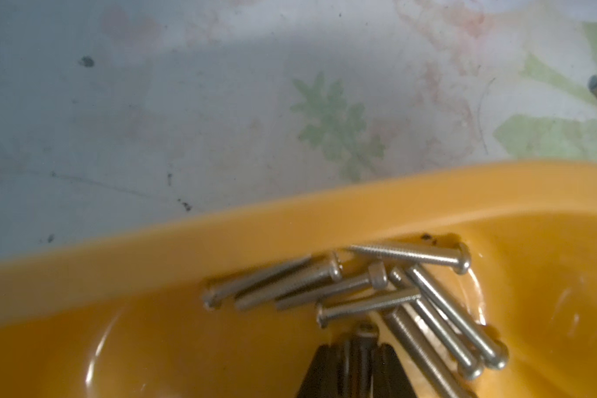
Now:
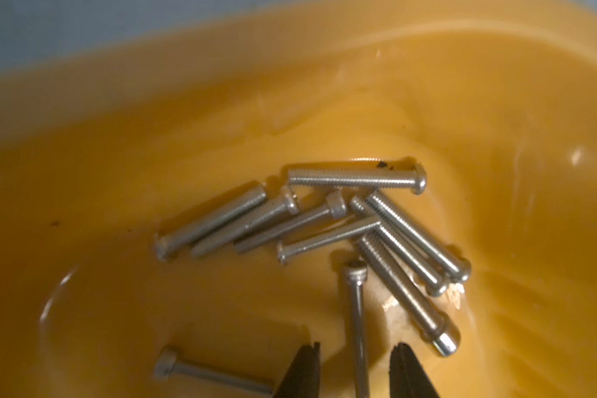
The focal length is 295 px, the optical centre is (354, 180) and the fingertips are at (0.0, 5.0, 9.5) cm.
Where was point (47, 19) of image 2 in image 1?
[136, 73]
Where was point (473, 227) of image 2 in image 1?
[513, 312]
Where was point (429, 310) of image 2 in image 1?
[459, 390]
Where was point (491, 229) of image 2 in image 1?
[531, 320]
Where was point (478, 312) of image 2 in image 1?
out of view
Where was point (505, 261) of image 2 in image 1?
[543, 355]
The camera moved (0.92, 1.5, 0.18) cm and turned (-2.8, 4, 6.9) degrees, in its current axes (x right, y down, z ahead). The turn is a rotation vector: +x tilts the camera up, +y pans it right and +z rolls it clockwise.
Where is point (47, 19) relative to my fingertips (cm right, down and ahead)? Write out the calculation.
Same point in image 1: (136, 73)
Lens distortion: small
Corrected for the turn = (136, 73) rotated by (2.8, -4, -6.9) degrees = (85, 80)
Disparity in y = 80 - 19 = 61 px
Pixels from centre = 80 - 180 = -100 px
Depth = (focal length * move down - pixels from centre * move ahead) / disparity = (295 * 1.5 - (-100) * 0.18) / 61 = (442.5 - (-18)) / 61 = 460.5 / 61 = 7.5 cm
Right of the camera: about -7.8 cm
Down from the camera: about -3.9 cm
Offset = (right, down, depth) - fingertips = (-7.8, -3.9, 7.5) - (0.0, 5.0, 9.5) = (-7.8, -8.9, -2.0) cm
Is that point where the fingertips would close? no
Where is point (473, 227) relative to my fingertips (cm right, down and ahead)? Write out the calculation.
Same point in image 1: (513, 312)
Lens distortion: small, but non-square pixels can throw off triangulation
Depth: about 9.9 cm
Right of the camera = (x - centre x) * depth / focal length = (473 - 354) * 9.9 / 295 = 4.0 cm
Down from the camera = (y - centre y) * depth / focal length = (227 - 180) * 9.9 / 295 = 1.6 cm
Offset = (right, down, depth) - fingertips = (4.0, 1.6, 9.9) - (0.0, 5.0, 9.5) = (4.0, -3.4, 0.4) cm
Is that point where the fingertips would close? no
